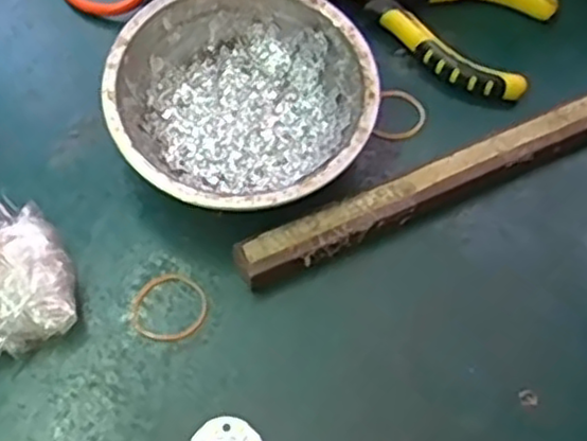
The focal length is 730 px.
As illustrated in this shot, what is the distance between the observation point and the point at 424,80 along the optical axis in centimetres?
40.4

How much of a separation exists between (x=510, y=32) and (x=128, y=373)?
28.4 cm

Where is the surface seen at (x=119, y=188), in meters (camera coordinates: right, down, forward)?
(-0.088, -0.016, 0.363)

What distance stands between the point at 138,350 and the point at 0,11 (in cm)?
22.5

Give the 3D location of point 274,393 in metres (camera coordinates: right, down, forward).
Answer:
(-0.008, 0.075, 0.315)

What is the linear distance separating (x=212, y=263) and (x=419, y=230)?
0.101 m

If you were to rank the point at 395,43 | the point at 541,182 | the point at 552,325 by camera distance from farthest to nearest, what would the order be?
the point at 395,43 > the point at 541,182 > the point at 552,325

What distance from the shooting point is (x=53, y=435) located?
0.302 m

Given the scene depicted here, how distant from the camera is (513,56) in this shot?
1.359 feet

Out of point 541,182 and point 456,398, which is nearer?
point 456,398

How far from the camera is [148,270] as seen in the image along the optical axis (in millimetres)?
341

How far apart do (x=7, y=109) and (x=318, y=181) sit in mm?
180

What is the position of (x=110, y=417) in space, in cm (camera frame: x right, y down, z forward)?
(-7.8, 8.4, 30.8)

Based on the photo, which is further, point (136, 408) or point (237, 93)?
point (237, 93)

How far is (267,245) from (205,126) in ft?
0.254

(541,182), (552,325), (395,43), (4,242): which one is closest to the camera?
(4,242)

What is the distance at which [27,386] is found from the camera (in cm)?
31.2

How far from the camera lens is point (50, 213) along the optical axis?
35.4cm

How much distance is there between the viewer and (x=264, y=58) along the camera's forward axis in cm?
39.1

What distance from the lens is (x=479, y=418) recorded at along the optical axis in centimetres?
31.6

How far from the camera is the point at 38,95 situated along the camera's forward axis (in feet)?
1.277

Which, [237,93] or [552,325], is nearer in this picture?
[552,325]

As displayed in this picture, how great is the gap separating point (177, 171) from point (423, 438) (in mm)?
169
